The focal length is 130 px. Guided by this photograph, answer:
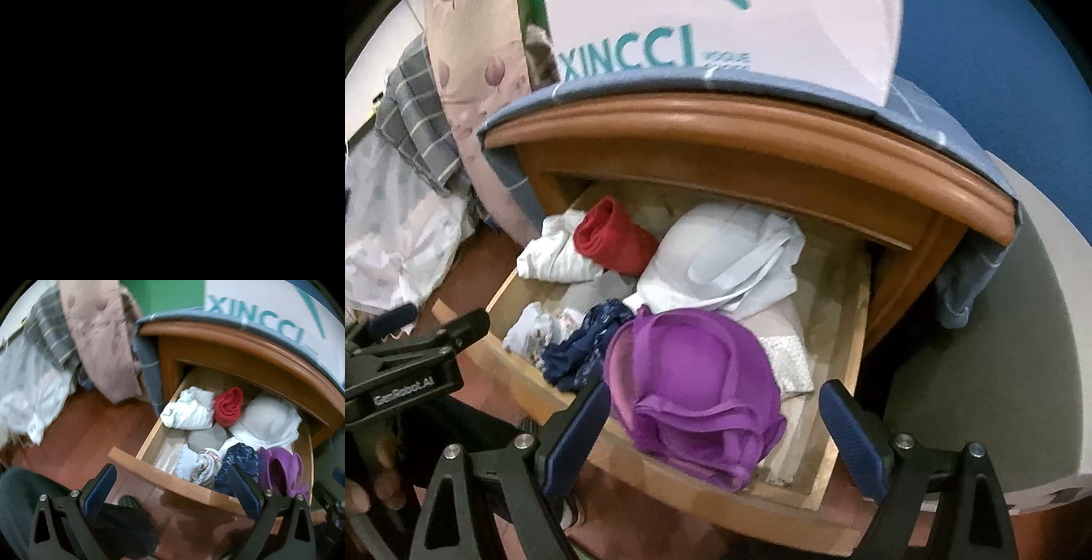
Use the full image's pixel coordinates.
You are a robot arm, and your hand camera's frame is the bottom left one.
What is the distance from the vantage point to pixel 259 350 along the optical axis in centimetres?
11.2

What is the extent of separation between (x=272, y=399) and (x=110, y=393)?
658 mm

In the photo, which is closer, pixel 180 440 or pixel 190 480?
pixel 190 480

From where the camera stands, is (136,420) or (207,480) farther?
(136,420)

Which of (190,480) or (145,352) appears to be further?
(145,352)

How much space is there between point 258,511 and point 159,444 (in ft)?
0.655

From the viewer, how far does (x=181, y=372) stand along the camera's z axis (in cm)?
26.1

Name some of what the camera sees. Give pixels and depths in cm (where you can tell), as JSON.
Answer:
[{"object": "white bra", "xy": [265, 420], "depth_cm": 20.8}, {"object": "red roll", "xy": [229, 405], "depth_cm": 19.4}, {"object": "purple bra", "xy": [280, 469]}, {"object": "wooden drawer", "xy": [137, 463]}, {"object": "red-brown floor", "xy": [86, 430], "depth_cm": 62.1}]

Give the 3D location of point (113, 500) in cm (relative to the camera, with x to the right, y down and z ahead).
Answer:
(-22.6, 29.3, 42.6)

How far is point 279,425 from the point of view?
191mm

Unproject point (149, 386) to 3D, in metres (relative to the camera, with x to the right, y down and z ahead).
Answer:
(-0.049, -0.088, 0.281)

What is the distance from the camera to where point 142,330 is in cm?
15.9

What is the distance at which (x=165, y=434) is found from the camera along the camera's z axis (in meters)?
0.247

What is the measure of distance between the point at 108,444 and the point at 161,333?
21.74 inches

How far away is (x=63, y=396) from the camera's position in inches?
26.17

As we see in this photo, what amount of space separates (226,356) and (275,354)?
0.264 ft

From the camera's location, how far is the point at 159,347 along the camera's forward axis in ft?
0.678

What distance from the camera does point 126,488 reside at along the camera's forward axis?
1.501ft
